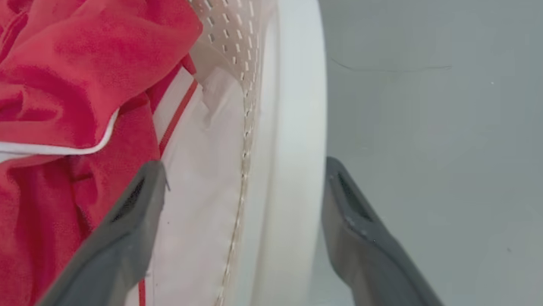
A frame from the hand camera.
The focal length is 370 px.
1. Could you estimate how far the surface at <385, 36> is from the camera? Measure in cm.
That's 24.2 cm.
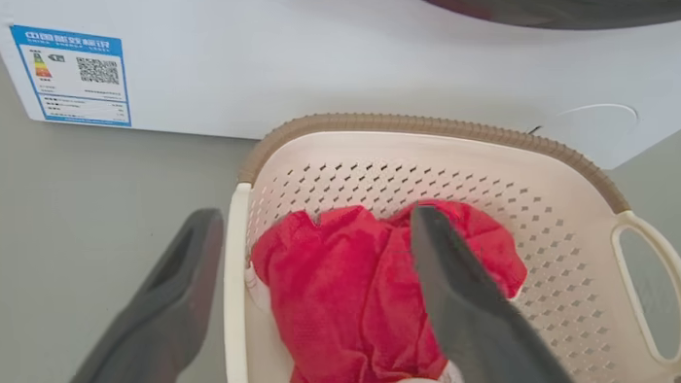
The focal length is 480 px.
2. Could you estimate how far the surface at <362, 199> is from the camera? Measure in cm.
That's 43.1 cm.
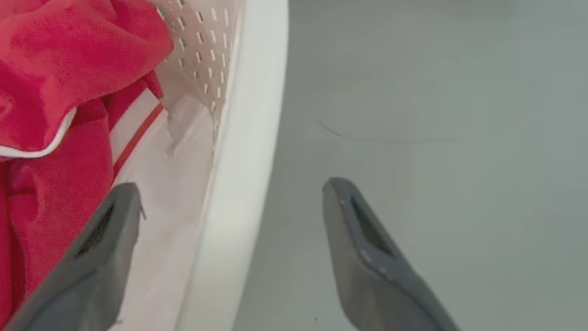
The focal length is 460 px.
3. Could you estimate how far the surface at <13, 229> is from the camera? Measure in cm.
That's 16.4 cm.
